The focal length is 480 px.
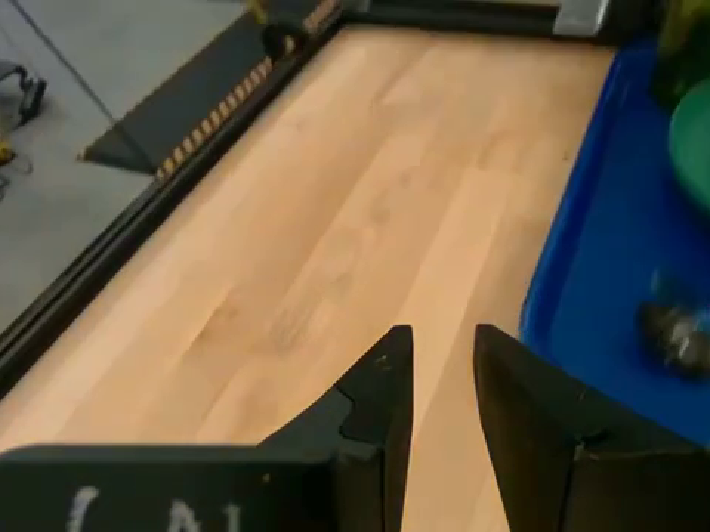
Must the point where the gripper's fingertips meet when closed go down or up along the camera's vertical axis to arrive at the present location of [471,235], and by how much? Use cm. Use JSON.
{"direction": "up", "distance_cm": 4.5}

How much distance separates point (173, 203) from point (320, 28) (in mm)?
318

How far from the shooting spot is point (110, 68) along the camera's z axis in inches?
105.11

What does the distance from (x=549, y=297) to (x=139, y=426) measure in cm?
30.0

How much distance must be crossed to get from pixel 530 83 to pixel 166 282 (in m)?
0.42

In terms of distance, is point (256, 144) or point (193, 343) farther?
point (256, 144)

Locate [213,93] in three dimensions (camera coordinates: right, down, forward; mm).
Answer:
(-655, -808, 2318)

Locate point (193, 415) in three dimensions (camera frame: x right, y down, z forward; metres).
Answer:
(-0.111, 0.104, 0.340)

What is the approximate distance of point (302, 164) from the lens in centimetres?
49.1

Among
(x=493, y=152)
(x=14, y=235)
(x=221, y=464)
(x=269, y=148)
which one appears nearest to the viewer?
(x=221, y=464)

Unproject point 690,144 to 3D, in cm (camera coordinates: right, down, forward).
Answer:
(28.1, -10.3, 37.5)

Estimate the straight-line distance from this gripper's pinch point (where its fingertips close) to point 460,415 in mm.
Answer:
213

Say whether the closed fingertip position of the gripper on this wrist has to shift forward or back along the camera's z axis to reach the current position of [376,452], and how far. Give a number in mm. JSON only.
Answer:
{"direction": "back", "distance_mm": 51}

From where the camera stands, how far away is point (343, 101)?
549 millimetres

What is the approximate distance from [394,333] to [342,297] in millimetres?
278

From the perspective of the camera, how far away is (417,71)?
563 millimetres

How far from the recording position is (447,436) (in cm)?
29.5

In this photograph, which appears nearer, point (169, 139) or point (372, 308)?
point (372, 308)

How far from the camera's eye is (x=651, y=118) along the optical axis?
438mm

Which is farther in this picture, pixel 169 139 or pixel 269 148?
pixel 169 139

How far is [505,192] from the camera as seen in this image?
16.40 inches

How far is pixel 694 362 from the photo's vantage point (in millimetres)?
275

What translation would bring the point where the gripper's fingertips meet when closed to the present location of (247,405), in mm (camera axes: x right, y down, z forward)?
(-93, 76, 228)

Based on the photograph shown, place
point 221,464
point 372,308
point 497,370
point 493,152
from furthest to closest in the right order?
point 493,152 → point 372,308 → point 497,370 → point 221,464

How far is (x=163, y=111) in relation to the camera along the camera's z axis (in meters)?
2.30

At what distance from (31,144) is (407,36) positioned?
7.563 ft

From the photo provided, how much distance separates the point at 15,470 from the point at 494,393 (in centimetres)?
7.1
